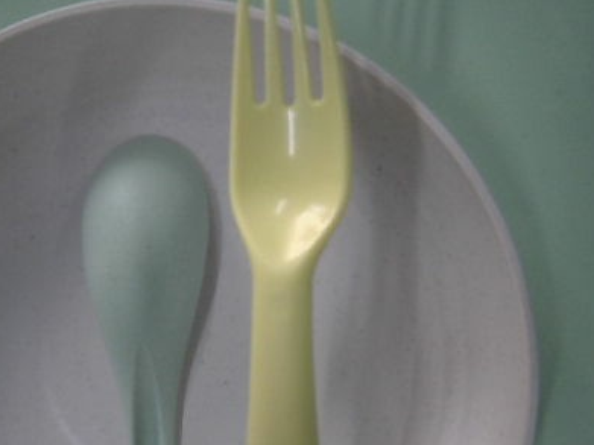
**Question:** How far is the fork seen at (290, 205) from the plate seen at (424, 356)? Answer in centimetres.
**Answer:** 6.3 cm

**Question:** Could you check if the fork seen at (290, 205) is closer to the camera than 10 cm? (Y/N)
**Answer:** N

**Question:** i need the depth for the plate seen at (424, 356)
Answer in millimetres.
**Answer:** 200 mm

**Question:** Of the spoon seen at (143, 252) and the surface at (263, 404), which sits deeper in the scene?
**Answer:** the spoon seen at (143, 252)

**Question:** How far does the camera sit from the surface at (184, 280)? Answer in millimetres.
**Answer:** 195 mm

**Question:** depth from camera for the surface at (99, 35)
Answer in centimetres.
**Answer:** 18.4 cm

